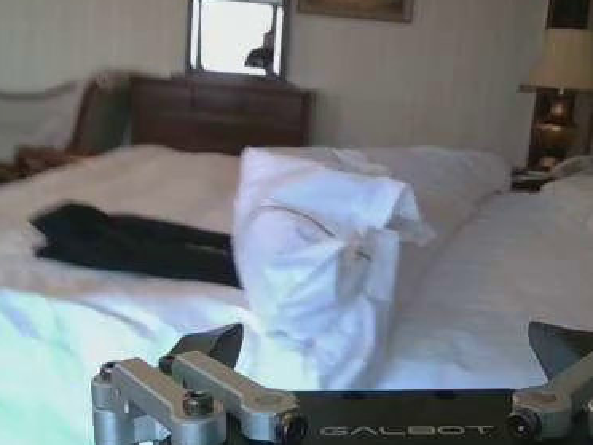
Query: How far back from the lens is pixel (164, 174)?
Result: 207.1 centimeters.
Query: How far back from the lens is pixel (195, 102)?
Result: 400.1 centimeters.
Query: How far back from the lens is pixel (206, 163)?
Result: 230.9 centimeters.
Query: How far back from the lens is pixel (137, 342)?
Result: 93.2 centimeters.
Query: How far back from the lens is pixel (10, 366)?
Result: 94.4 centimeters.
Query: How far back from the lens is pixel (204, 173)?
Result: 213.8 centimeters.
